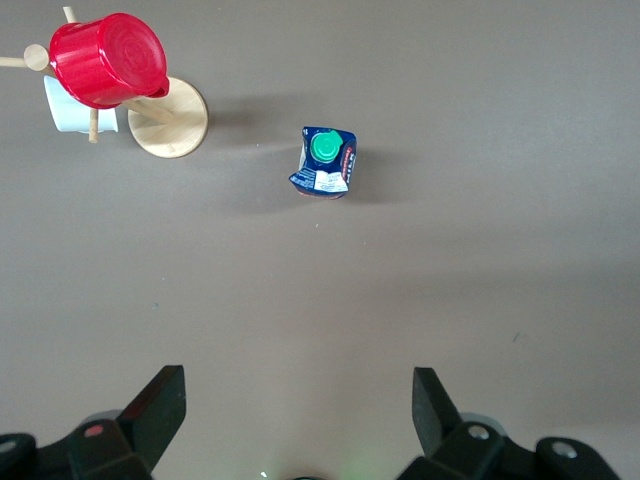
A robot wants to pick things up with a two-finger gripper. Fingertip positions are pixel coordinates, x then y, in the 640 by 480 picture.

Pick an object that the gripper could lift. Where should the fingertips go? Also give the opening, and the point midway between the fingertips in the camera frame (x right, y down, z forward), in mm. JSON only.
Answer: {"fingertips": [[293, 153], [353, 168]], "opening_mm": 73, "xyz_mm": [1, -98, 457]}

